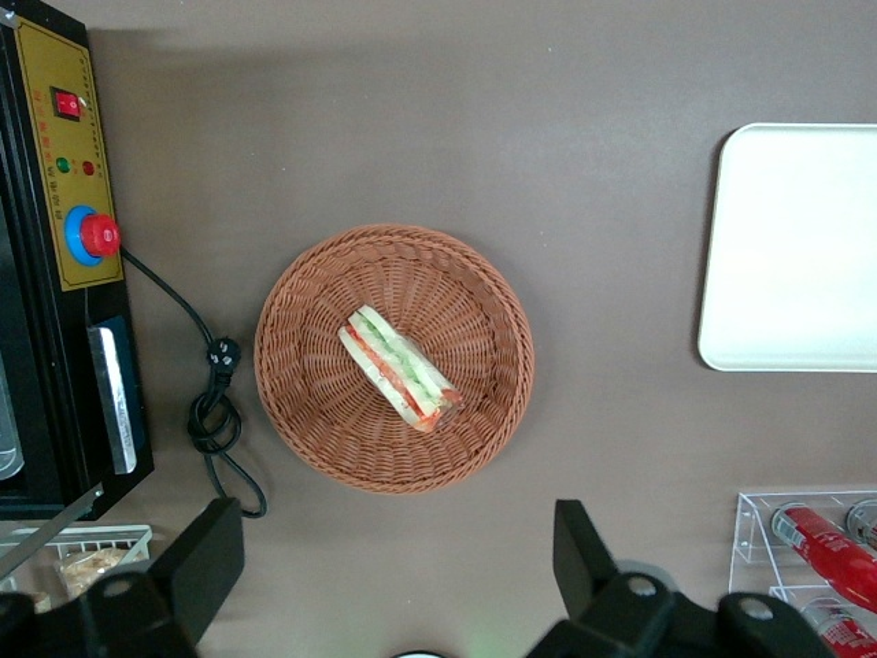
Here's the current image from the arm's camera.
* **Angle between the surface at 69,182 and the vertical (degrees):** 2 deg
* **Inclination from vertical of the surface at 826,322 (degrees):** 89 deg
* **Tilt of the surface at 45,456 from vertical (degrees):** 88 deg
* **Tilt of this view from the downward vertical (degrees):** 12 deg
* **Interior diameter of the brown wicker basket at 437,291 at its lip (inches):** 11 inches
